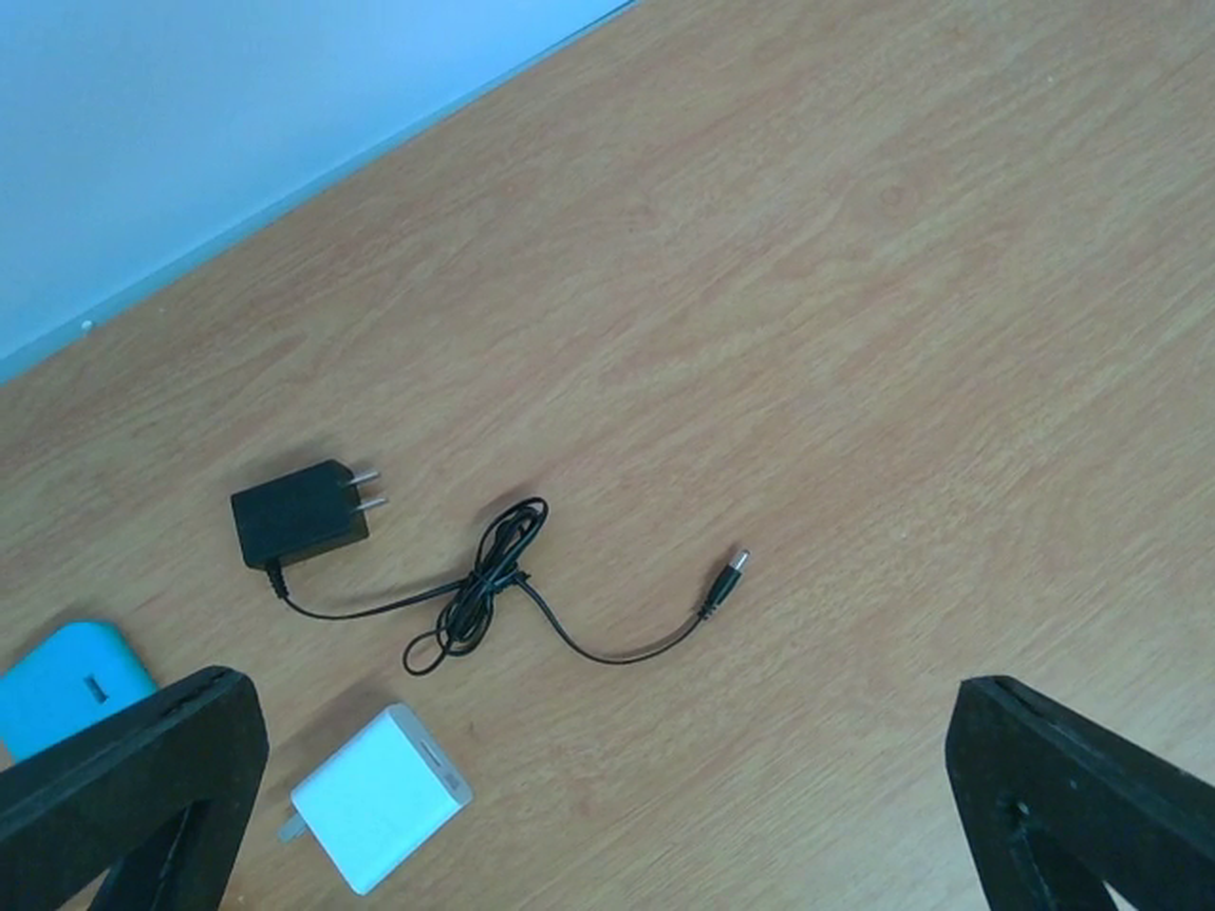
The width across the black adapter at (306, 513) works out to 3.6 cm.
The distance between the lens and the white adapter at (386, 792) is 28.9 cm.
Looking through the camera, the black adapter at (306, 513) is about 32.2 cm away.
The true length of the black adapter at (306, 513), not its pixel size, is 5.3 cm.
